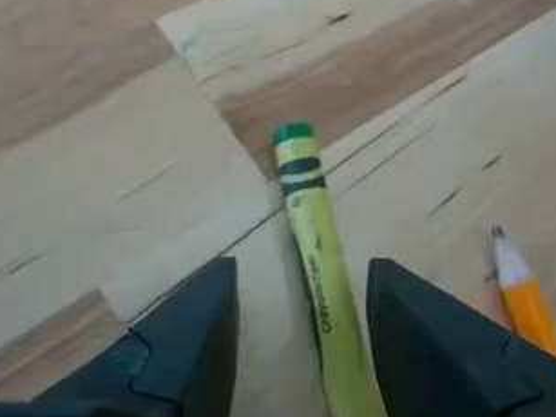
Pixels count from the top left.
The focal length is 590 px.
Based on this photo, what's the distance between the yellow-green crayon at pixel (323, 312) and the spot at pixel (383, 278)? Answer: As the crow flies, the yellow-green crayon at pixel (323, 312) to the spot at pixel (383, 278) is 0.012 m.
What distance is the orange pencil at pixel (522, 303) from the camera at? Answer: Relative to the camera, the orange pencil at pixel (522, 303) sits at a depth of 0.114 m.
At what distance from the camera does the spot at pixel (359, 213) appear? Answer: The spot at pixel (359, 213) has a depth from the camera of 0.111 m.
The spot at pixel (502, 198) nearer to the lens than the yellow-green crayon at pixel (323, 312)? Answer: no
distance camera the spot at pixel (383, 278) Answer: Measured from the camera, the spot at pixel (383, 278) is 0.098 m away.
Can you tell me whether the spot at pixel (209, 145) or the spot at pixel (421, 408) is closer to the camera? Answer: Looking at the spot at pixel (209, 145) and the spot at pixel (421, 408), the camera sits closer to the spot at pixel (421, 408).
